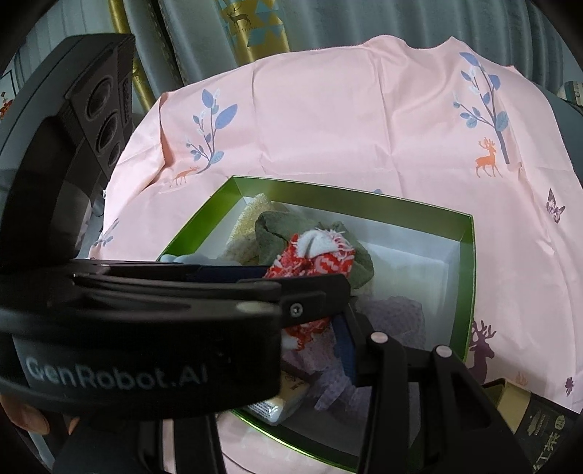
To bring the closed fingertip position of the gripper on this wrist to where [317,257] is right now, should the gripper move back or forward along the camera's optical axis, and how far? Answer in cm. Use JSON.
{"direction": "back", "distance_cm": 3.3}

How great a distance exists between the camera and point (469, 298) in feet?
0.362

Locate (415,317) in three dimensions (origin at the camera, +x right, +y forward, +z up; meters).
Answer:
(0.088, 0.137, -0.057)

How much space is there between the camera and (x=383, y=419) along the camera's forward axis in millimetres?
39

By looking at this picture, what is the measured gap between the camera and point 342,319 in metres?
0.085

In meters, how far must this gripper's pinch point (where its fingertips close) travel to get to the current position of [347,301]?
0.046

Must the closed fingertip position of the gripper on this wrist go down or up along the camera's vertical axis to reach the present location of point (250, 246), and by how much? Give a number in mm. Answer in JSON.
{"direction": "up", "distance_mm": 30}

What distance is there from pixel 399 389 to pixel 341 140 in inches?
15.07

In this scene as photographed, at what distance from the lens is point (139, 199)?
44.4cm

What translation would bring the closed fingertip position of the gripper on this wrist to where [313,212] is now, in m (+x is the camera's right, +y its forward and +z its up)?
(0.021, 0.111, 0.065)

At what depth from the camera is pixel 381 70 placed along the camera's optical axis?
292 millimetres

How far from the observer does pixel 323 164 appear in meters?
0.358

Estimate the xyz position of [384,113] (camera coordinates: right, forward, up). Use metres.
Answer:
(0.157, 0.320, 0.216)

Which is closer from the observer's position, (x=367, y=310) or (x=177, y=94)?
(x=367, y=310)

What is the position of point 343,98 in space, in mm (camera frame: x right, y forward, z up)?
(88, 333, 247)

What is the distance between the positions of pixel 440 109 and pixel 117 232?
26.88 inches

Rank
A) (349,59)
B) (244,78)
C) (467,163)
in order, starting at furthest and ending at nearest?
1. (244,78)
2. (349,59)
3. (467,163)

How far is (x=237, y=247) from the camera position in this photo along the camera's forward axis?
191mm

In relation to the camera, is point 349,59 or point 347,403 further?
point 349,59

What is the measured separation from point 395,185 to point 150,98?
43.57 inches

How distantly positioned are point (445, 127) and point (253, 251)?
0.369 metres

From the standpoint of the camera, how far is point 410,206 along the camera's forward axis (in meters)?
0.173

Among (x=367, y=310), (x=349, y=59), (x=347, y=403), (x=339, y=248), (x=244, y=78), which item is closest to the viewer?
(x=339, y=248)

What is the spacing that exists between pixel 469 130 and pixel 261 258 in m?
0.394

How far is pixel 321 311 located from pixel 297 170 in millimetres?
323

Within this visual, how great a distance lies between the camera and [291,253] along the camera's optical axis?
97 mm

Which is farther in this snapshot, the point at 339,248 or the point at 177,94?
the point at 177,94
